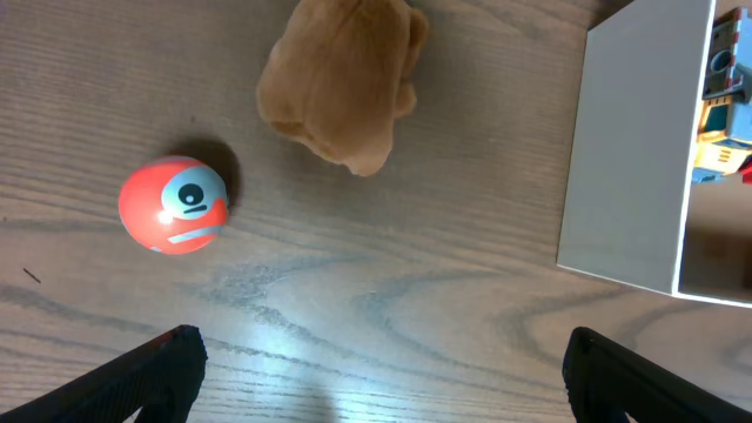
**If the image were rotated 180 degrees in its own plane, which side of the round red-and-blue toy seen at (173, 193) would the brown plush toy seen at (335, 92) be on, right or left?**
Left.

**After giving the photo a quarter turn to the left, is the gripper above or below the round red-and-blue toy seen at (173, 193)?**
Above.

